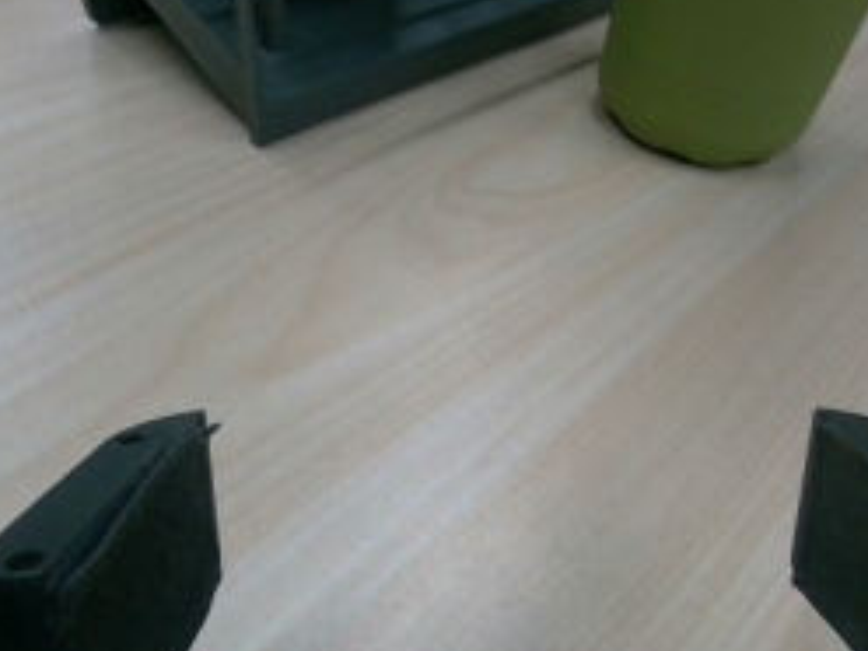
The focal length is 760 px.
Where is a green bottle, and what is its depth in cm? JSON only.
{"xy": [729, 43], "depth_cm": 20.7}
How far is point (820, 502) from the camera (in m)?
0.088
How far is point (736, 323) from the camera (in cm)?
19.0
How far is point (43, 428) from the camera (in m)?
0.146
